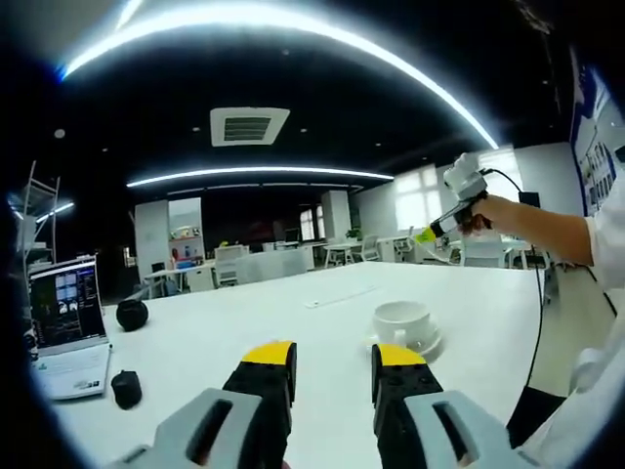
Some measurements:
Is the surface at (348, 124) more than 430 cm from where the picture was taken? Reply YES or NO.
NO
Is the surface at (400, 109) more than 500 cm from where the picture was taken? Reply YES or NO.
NO
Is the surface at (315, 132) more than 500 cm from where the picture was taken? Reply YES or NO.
NO
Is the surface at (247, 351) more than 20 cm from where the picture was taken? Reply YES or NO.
YES
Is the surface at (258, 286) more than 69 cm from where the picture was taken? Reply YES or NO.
YES
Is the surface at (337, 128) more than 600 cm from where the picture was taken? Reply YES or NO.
NO
